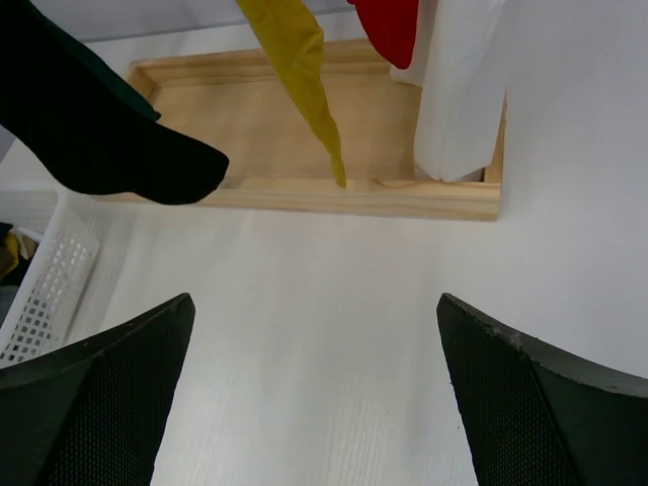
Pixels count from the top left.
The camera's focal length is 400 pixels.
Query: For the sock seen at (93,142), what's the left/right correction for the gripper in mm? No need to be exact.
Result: left 187 millimeters
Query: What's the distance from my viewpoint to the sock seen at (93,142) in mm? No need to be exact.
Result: 326 millimeters
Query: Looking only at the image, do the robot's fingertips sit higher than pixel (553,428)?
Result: yes
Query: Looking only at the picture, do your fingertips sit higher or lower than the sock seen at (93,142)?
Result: lower
